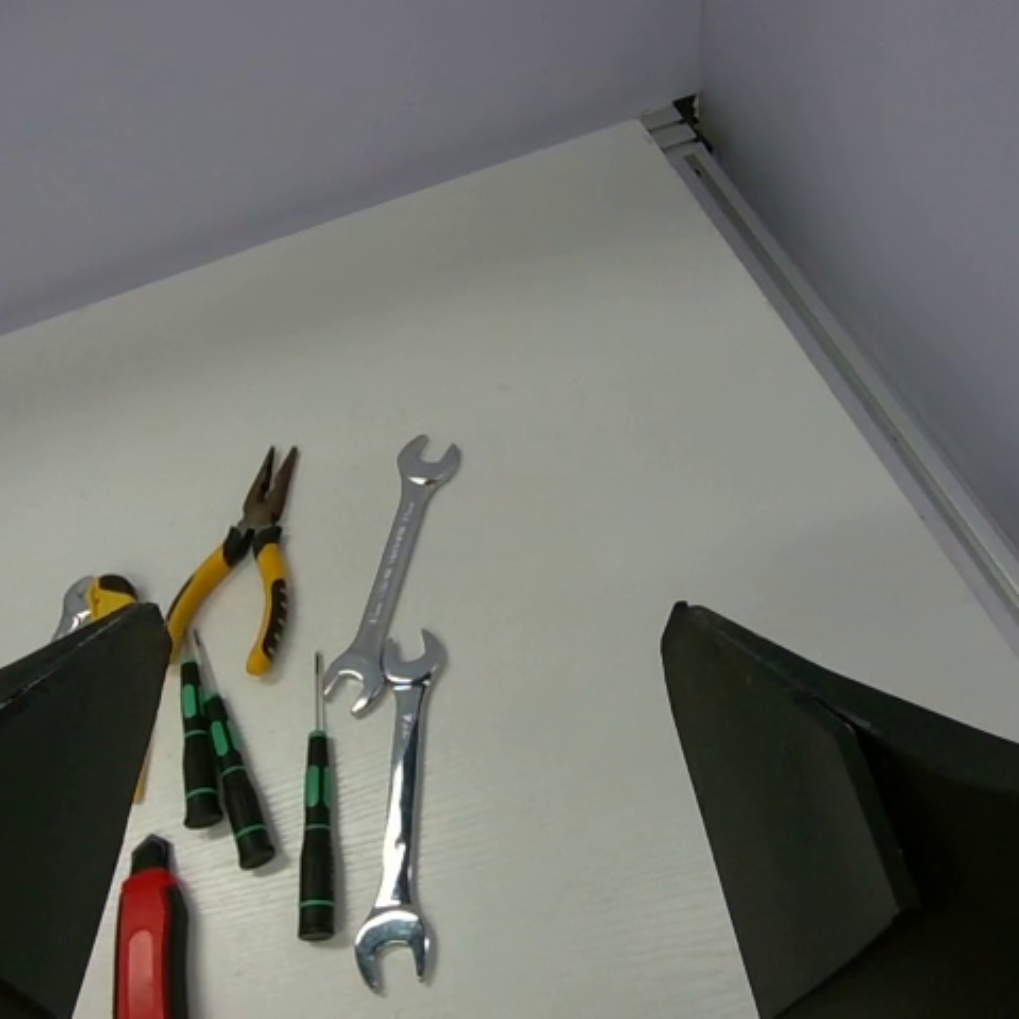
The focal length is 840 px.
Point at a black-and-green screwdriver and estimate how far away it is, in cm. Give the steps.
Location: (319, 860)
Edge pixels: (316, 654), (316, 939)
Span in pixels = 939 - 654 = 285 px
Physical span ≈ 14.3 cm
Distance = focal length · physical span / span in pixels = 840 · 14.3 / 285 = 42.1 cm
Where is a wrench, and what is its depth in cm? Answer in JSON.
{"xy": [357, 663], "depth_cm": 44.9}
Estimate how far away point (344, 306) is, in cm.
62.6
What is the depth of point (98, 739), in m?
0.120
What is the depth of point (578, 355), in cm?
53.9
